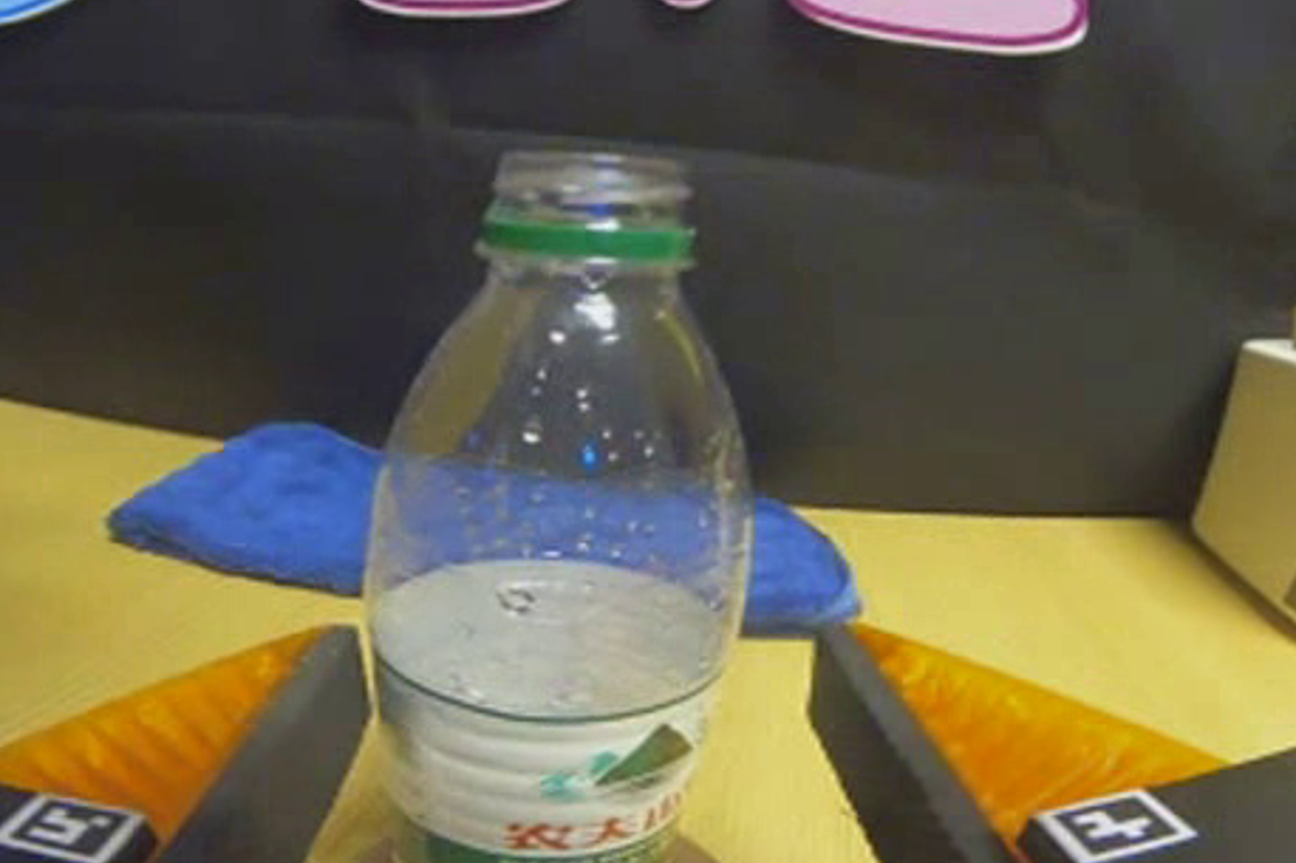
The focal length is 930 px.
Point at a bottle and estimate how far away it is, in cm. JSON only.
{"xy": [553, 601], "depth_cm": 16.1}
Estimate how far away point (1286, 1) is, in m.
0.449
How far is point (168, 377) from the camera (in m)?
0.616
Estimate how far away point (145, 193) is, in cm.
56.9
